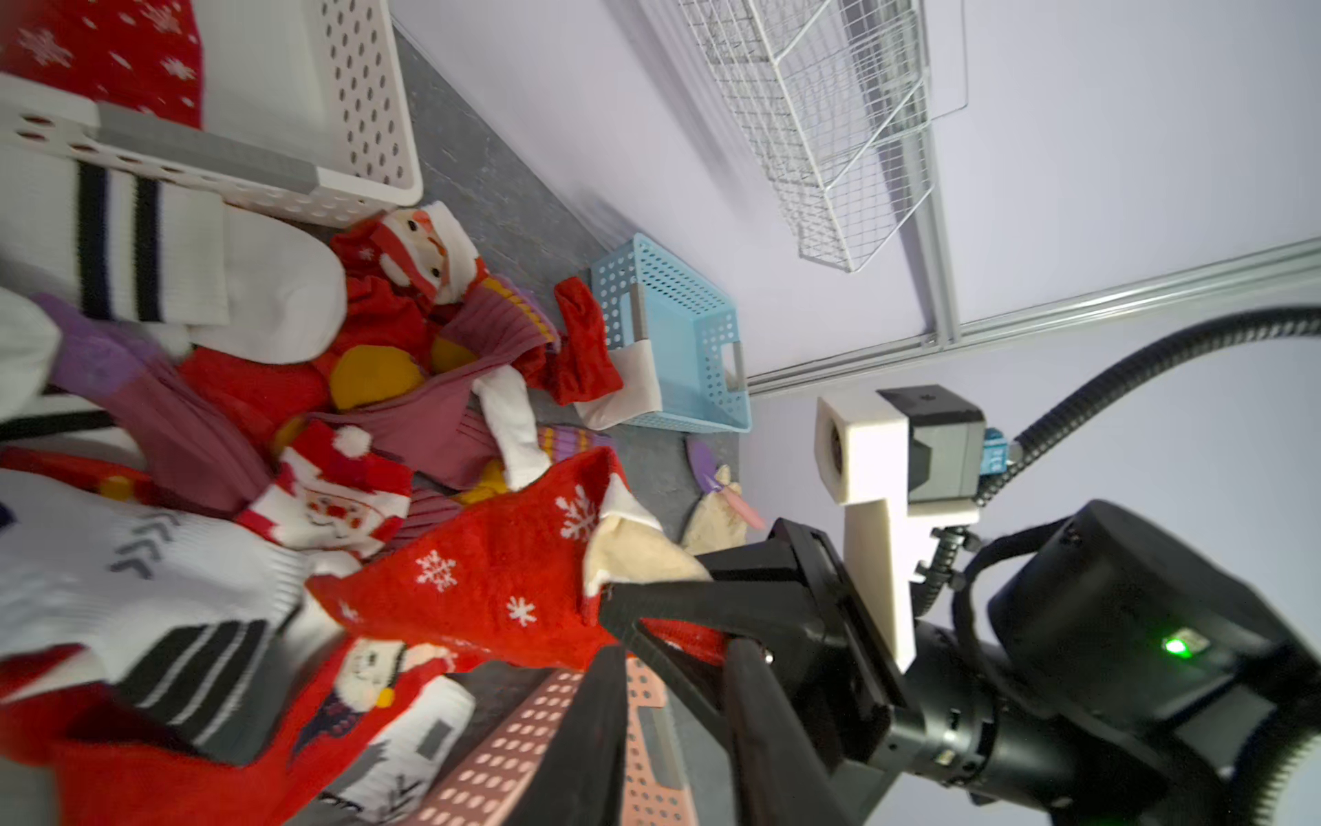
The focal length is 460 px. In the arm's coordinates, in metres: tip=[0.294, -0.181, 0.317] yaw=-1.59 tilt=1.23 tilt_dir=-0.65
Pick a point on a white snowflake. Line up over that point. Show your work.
White snowflake: at (433, 566)
Where the gripper would land: (226, 644)
Offset right in the picture ≈ 0.012 m
Offset up in the picture ≈ 0.025 m
Picture right, in the arm's axes = (cos(yaw), sin(yaw)) = (cos(-1.59), sin(-1.59)) = (-0.019, -1.000)
Picture up, in the arm's axes = (-sin(yaw), cos(yaw)) = (1.000, -0.019)
Move = offset right × picture right + offset up × picture up = 0.012 × (-0.019, -1.000) + 0.025 × (1.000, -0.019) = (0.025, -0.012) m
Goal = tip + move = (0.294, -0.181) + (0.025, -0.012) = (0.319, -0.193) m
Distance to move = √(0.025² + (-0.012)²) = 0.028 m
Lined up to begin with (within 0.02 m)? 0.028 ≥ 0.02, so no
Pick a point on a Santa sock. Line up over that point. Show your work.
Santa sock: at (336, 494)
Where the gripper would land: (226, 644)
Offset right in the picture ≈ 0.045 m
Offset up in the picture ≈ 0.074 m
Picture right, in the arm's axes = (cos(yaw), sin(yaw)) = (cos(-1.59), sin(-1.59)) = (-0.019, -1.000)
Picture up, in the arm's axes = (-sin(yaw), cos(yaw)) = (1.000, -0.019)
Move = offset right × picture right + offset up × picture up = 0.045 × (-0.019, -1.000) + 0.074 × (1.000, -0.019) = (0.073, -0.046) m
Goal = tip + move = (0.294, -0.181) + (0.073, -0.046) = (0.367, -0.227) m
Distance to move = √(0.073² + (-0.046)²) = 0.086 m
Lined up to begin with (within 0.02 m)? 0.086 ≥ 0.02, so no
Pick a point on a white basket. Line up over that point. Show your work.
White basket: at (336, 122)
Where the gripper would land: (226, 644)
Offset right in the picture ≈ -0.011 m, ignoring height (the point only appears right of the landing spot because of the viewpoint)
Offset up in the picture ≈ 0.324 m
Picture right, in the arm's axes = (cos(yaw), sin(yaw)) = (cos(-1.59), sin(-1.59)) = (-0.019, -1.000)
Picture up, in the arm's axes = (-sin(yaw), cos(yaw)) = (1.000, -0.019)
Move = offset right × picture right + offset up × picture up = -0.011 × (-0.019, -1.000) + 0.324 × (1.000, -0.019) = (0.324, 0.005) m
Goal = tip + move = (0.294, -0.181) + (0.324, 0.005) = (0.618, -0.176) m
Distance to move = √(0.324² + 0.005²) = 0.324 m
Lined up to begin with (within 0.02 m)? 0.324 ≥ 0.02, so no
